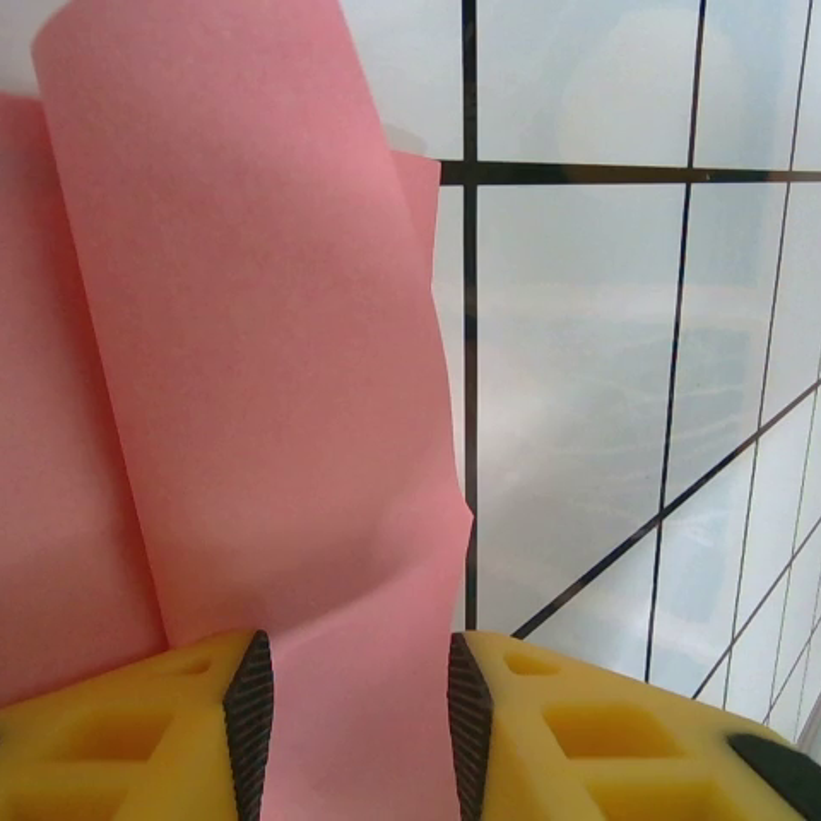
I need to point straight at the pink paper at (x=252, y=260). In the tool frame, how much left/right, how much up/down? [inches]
Move 0.5 in left and 2.1 in up.
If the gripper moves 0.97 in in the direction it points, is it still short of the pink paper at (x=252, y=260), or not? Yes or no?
No
